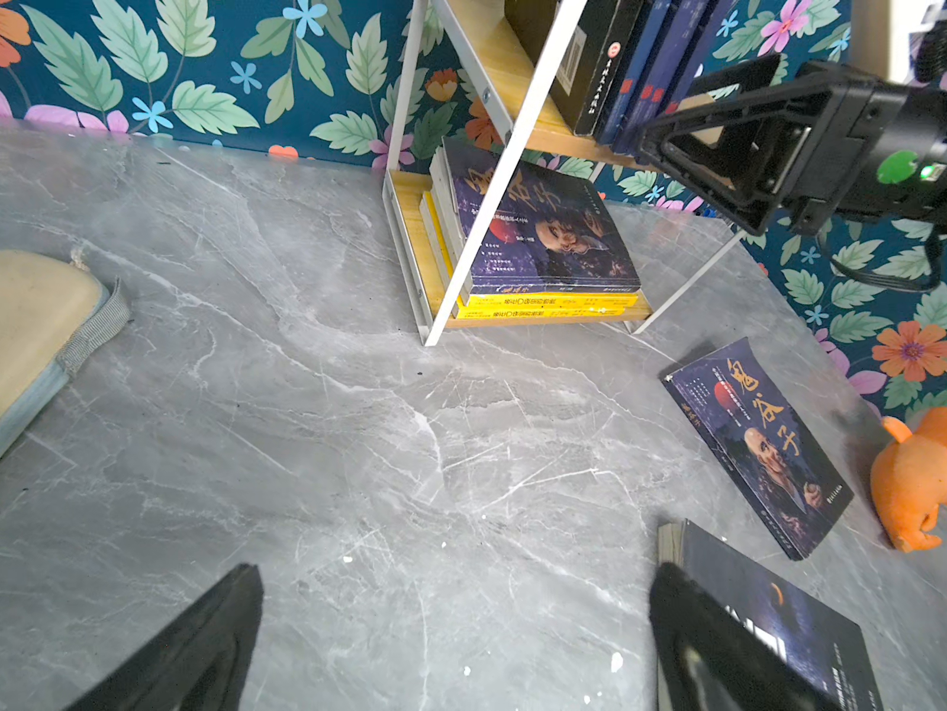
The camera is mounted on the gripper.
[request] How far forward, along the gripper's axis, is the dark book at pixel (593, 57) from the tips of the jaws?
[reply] 19.0cm
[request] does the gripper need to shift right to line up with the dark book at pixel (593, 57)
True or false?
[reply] True
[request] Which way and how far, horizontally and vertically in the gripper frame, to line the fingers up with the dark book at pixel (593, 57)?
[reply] Right 7.5cm and up 12.7cm
